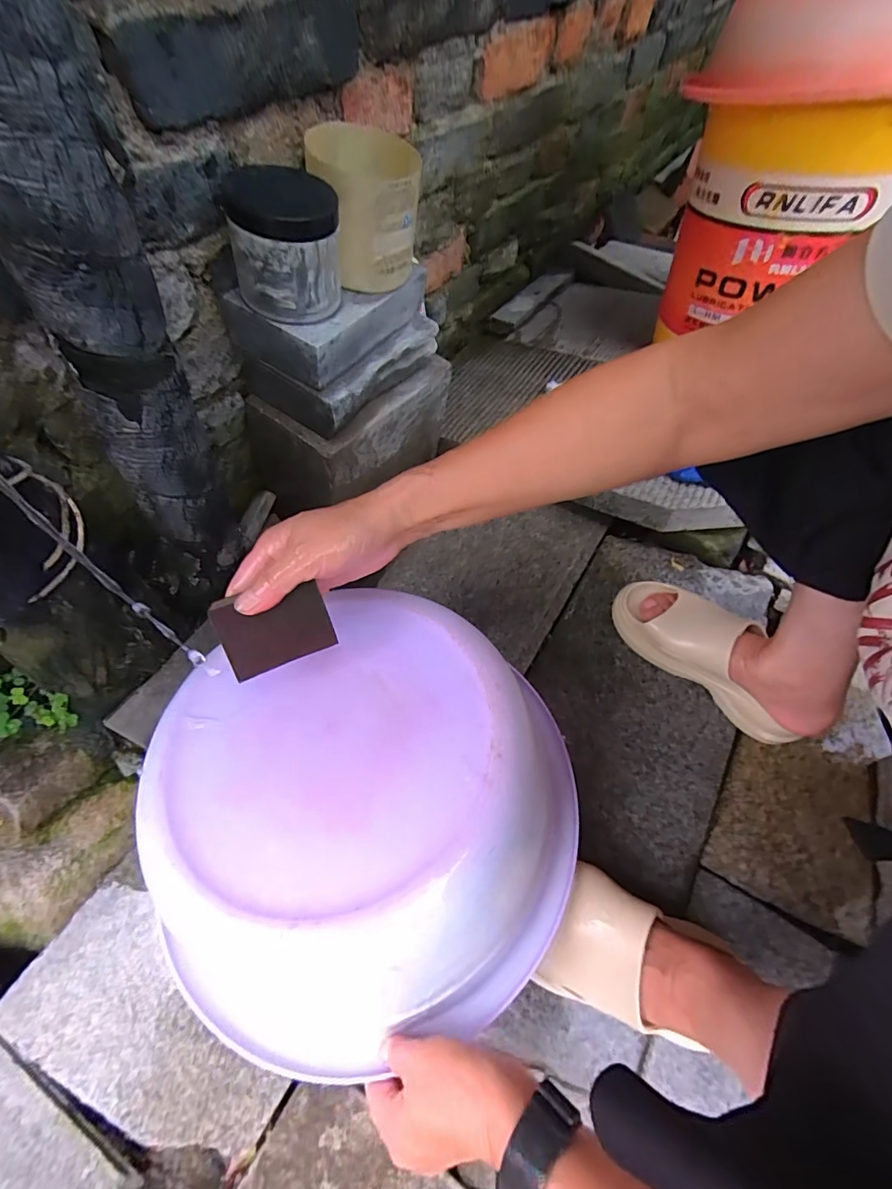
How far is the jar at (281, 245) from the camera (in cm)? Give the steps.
Edge pixels: (282, 165), (282, 324)
Physical size ~ 14.0 cm
Size in pixels = 324 - 165 = 159 px
Focal length ~ 460 px
Distance = focal length * physical size / size in pixels = 460 * 14.0 / 159 = 40.5 cm
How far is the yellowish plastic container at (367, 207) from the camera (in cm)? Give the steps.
Edge pixels: (363, 125), (363, 294)
Physical size ~ 16.2 cm
Size in pixels = 294 - 125 = 169 px
Distance = focal length * physical size / size in pixels = 460 * 16.2 / 169 = 44.1 cm
